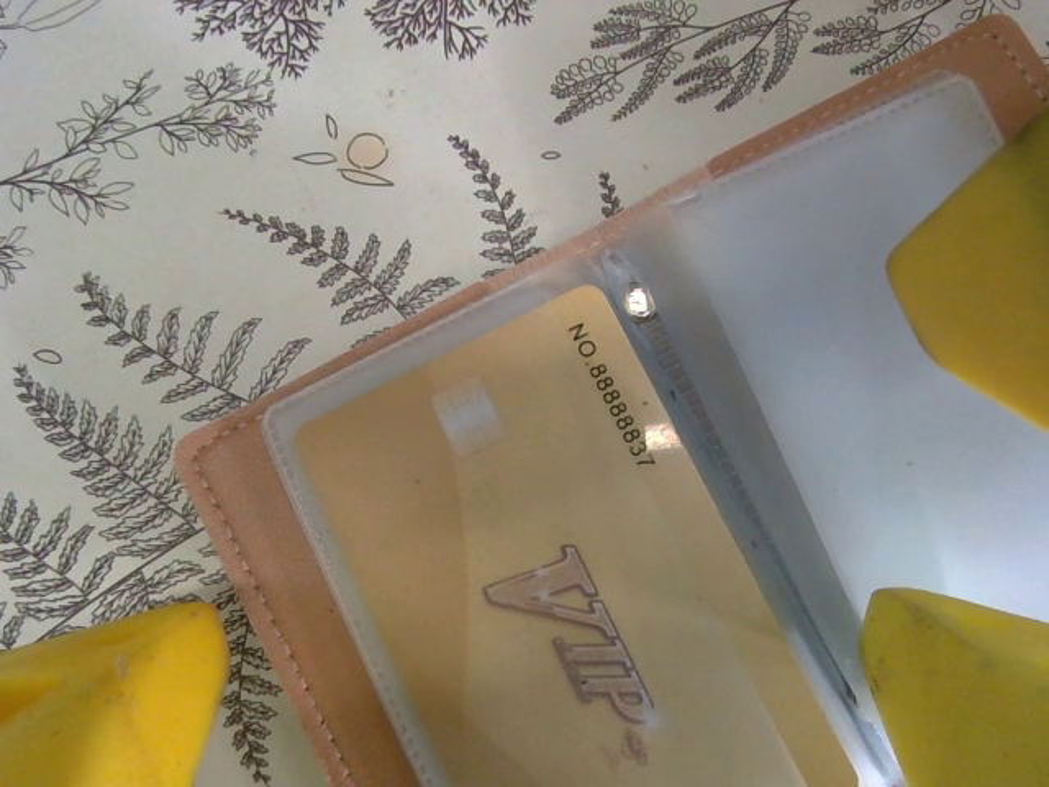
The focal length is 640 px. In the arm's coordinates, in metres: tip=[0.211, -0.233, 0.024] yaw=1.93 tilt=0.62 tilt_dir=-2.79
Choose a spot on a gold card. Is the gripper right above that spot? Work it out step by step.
Gold card: at (581, 632)
Where the gripper would land: (542, 625)
Gap right in the image: about 0.005 m
Gap up in the image: about -0.001 m
Image right, in the arm's axes = (cos(yaw), sin(yaw)) = (cos(1.93), sin(1.93)) = (-0.352, 0.936)
Image up, in the arm's axes = (-sin(yaw), cos(yaw)) = (-0.936, -0.352)
Move = gap right * image right + gap up * image up = 0.005 * (-0.352, 0.936) + (-0.001) * (-0.936, -0.352) = (-0.001, 0.005) m
Target = tip + move = (0.211, -0.233) + (-0.001, 0.005) = (0.210, -0.228) m
Distance to move = sqrt((-0.001)^2 + 0.005^2) = 0.005 m
Lined up (within 0.02 m)? 0.005 < 0.02, so yes
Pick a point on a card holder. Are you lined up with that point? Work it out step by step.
Card holder: at (730, 376)
Where the gripper would land: (542, 625)
Gap right in the image: about 0.033 m
Gap up in the image: about 0.039 m
Image right, in the arm's axes = (cos(yaw), sin(yaw)) = (cos(1.93), sin(1.93)) = (-0.352, 0.936)
Image up, in the arm's axes = (-sin(yaw), cos(yaw)) = (-0.936, -0.352)
Move = gap right * image right + gap up * image up = 0.033 * (-0.352, 0.936) + 0.039 * (-0.936, -0.352) = (-0.048, 0.017) m
Target = tip + move = (0.211, -0.233) + (-0.048, 0.017) = (0.163, -0.216) m
Distance to move = sqrt((-0.048)^2 + 0.017^2) = 0.051 m
Lined up (within 0.02 m)? 0.051 >= 0.02, so no
